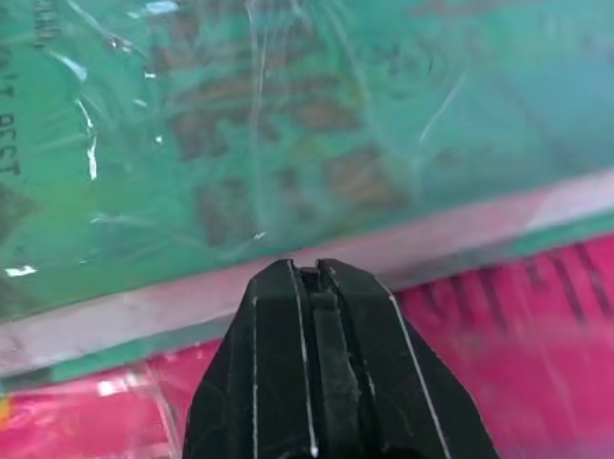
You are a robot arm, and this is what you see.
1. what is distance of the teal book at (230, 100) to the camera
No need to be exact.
About 12 centimeters
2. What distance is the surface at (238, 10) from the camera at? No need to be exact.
About 13 centimeters
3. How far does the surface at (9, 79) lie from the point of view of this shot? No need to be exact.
About 12 centimeters
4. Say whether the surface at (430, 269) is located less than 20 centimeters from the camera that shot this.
Yes
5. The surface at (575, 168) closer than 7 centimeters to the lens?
No
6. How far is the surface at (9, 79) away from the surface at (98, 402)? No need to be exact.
About 7 centimeters
